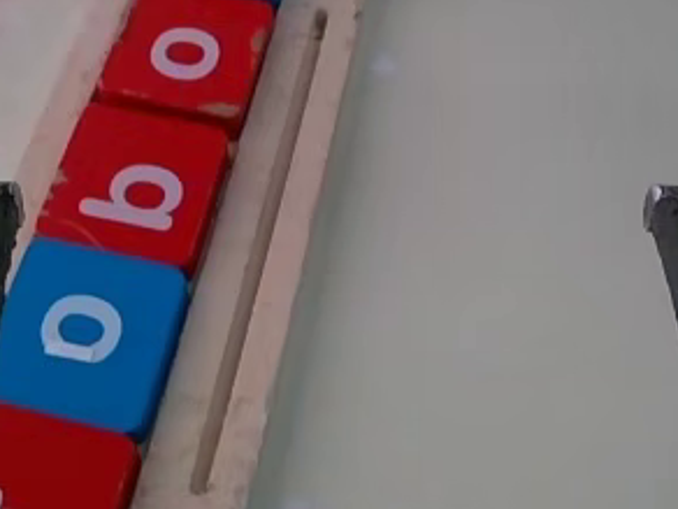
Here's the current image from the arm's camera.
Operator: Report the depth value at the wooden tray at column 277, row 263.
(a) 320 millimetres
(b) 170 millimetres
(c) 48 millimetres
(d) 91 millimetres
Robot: b
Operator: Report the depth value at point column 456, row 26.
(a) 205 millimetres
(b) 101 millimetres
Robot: a
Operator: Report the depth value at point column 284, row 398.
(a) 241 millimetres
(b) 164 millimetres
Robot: b
